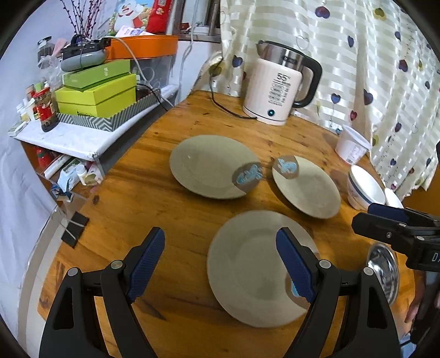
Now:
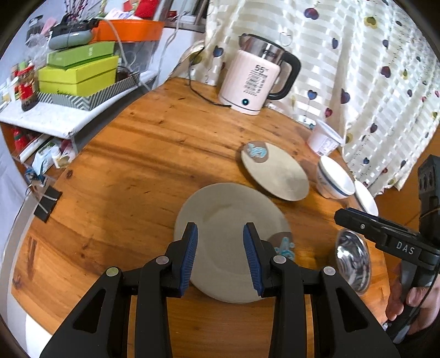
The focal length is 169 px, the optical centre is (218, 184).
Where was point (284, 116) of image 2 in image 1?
[310, 124]
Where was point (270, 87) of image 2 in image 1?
[294, 95]
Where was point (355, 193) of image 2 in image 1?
[385, 203]
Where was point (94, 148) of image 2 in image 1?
[120, 172]
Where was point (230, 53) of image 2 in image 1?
[250, 62]
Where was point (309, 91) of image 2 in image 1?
[333, 94]
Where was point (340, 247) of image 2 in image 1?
[370, 262]
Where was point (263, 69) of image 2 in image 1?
[286, 77]
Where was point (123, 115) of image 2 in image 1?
[147, 135]
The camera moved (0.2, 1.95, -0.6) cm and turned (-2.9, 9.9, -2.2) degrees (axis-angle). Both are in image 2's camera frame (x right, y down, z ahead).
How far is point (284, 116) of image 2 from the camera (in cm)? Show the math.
In image 1: (310, 124)
Lens distortion: too large to triangulate
Estimated depth ≈ 59.6 cm
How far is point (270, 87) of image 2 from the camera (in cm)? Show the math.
In image 1: (294, 95)
Lens distortion: too large to triangulate
Estimated depth ≈ 42.3 cm
